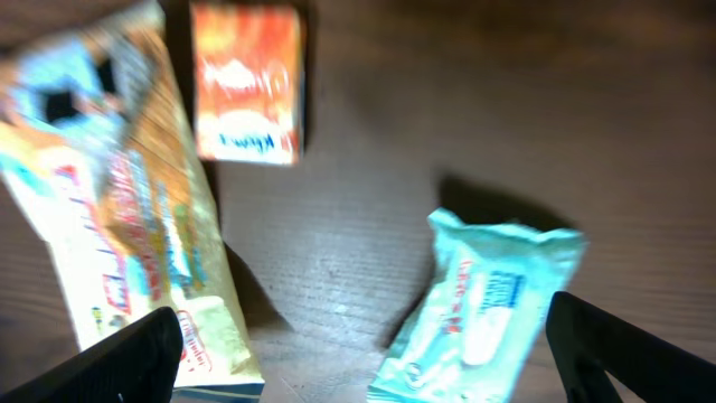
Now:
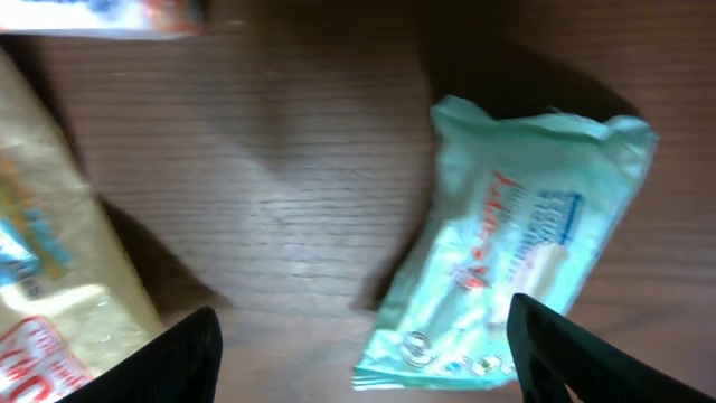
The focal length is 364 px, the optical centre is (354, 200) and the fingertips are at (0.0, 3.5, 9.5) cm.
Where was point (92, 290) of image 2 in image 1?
[215, 300]
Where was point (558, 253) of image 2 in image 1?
[508, 313]
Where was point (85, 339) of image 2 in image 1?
[207, 329]
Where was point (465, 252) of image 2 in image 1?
[447, 306]
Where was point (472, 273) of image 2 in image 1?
[451, 322]
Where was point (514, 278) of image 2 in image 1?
[478, 327]
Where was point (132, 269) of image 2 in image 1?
[235, 292]
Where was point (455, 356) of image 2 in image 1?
[441, 384]
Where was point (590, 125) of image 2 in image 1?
[532, 233]
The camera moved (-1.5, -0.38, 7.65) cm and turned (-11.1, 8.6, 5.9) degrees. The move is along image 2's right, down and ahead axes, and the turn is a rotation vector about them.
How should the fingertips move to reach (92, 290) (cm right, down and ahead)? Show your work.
In image 1: (215, 300)
Lens distortion: small
Corrected for the turn = (215, 300) rotated by (11.1, -8.6, -5.9) degrees = (163, 248)
Parallax in x = 163 - 92 = 71 px
Pixels from centre = 163 - 354 = -191 px
Depth = (focal length * move right - pixels from centre * move ahead) / parallax = (364 * (-1.5) - (-191) * 7.65) / 71 = (-546 - (-1461.15)) / 71 = 915.15 / 71 = 12.9 cm
Right of the camera = (x - centre x) * depth / focal length = (92 - 354) * 12.9 / 364 = -9.3 cm
Down from the camera = (y - centre y) * depth / focal length = (290 - 200) * 12.9 / 364 = 3.2 cm
Offset = (right, down, depth) - fingertips = (-9.3, 3.2, 12.9) - (0.0, 3.5, 9.5) = (-9.3, -0.3, 3.4) cm
Between the fingers? no
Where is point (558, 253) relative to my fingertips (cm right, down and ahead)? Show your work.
In image 1: (508, 313)
Lens distortion: small
Corrected for the turn = (508, 313) rotated by (11.1, -8.6, -5.9) degrees = (449, 223)
Parallax in x = 449 - 558 = -109 px
Pixels from centre = 449 - 354 = 95 px
Depth = (focal length * move right - pixels from centre * move ahead) / parallax = (364 * (-1.5) - 95 * 7.65) / (-109) = (-546 - 726.75) / (-109) = -1272.75 / (-109) = 11.7 cm
Right of the camera = (x - centre x) * depth / focal length = (558 - 354) * 11.7 / 364 = 6.6 cm
Down from the camera = (y - centre y) * depth / focal length = (253 - 200) * 11.7 / 364 = 1.7 cm
Offset = (right, down, depth) - fingertips = (6.6, 1.7, 11.7) - (0.0, 3.5, 9.5) = (6.6, -1.8, 2.2) cm
Between the fingers? no
